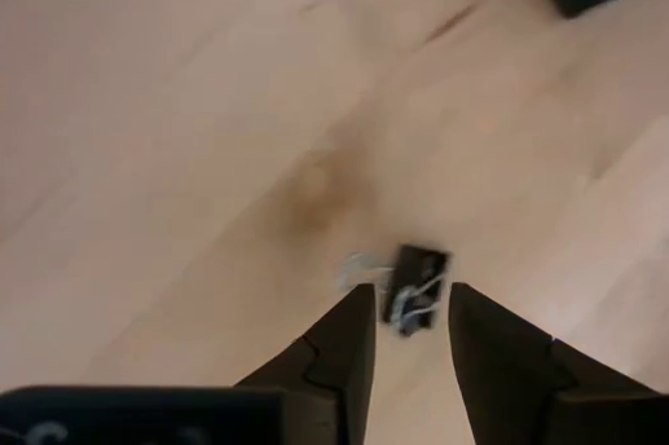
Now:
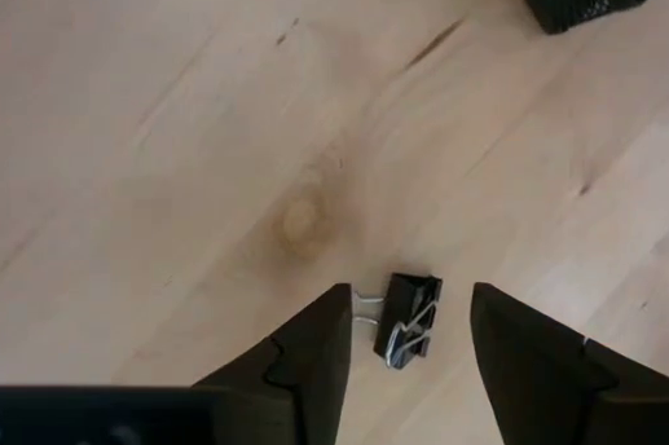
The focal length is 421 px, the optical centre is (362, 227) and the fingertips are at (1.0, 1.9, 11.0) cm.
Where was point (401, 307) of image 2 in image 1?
[410, 277]
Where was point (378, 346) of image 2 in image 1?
[386, 313]
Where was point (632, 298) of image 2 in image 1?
[638, 290]
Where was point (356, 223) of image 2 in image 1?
[368, 192]
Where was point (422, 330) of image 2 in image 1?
[430, 302]
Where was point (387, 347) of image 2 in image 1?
[394, 311]
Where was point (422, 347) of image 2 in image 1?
[429, 319]
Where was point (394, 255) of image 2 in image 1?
[403, 227]
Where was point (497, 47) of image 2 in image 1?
[515, 28]
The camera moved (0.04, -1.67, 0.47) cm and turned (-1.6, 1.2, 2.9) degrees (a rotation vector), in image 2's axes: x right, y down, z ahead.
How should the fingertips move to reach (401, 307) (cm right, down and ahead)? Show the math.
Same point in image 1: (410, 277)
Lens distortion: small
Without the rotation = (410, 277) rotated by (1.6, -1.2, -2.9) degrees = (403, 263)
Parallax in y = 263 − 307 = -44 px
Pixels from centre = 263 − 227 = 36 px
Depth = (focal length × move down − pixels from centre × move ahead) ÷ parallax = (421 × (-1.67) − 36 × 0.47) ÷ (-44) = (-703.07 − 16.92) ÷ (-44) = -719.99 ÷ (-44) = 16.4 cm
Right of the camera = (x − centre x) × depth ÷ focal length = (401 − 362) × 16.4 ÷ 421 = 1.5 cm
Down from the camera = (y − centre y) × depth ÷ focal length = (307 − 227) × 16.4 ÷ 421 = 3.1 cm
Offset = (right, down, depth) − fingertips = (1.5, 3.1, 16.4) − (1.0, 1.9, 11.0) = (0.5, 1.2, 5.4) cm
Would the fingertips close on that exact spot? no
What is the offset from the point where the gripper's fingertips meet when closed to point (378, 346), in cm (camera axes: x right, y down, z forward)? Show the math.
Same point in image 1: (386, 313)
Lens distortion: small
Without the rotation = (386, 313) rotated by (1.6, -1.2, -2.9) degrees = (381, 300)
Parallax in y = 300 − 346 = -46 px
Pixels from centre = 300 − 227 = 73 px
Depth = (focal length × move down − pixels from centre × move ahead) ÷ parallax = (421 × (-1.67) − 73 × 0.47) ÷ (-46) = (-703.07 − 34.31) ÷ (-46) = -737.38 ÷ (-46) = 16.0 cm
Right of the camera = (x − centre x) × depth ÷ focal length = (378 − 362) × 16.0 ÷ 421 = 0.6 cm
Down from the camera = (y − centre y) × depth ÷ focal length = (346 − 227) × 16.0 ÷ 421 = 4.5 cm
Offset = (right, down, depth) − fingertips = (0.6, 4.5, 16.0) − (1.0, 1.9, 11.0) = (-0.4, 2.6, 5.0) cm
Would the fingertips close on that exact spot? no
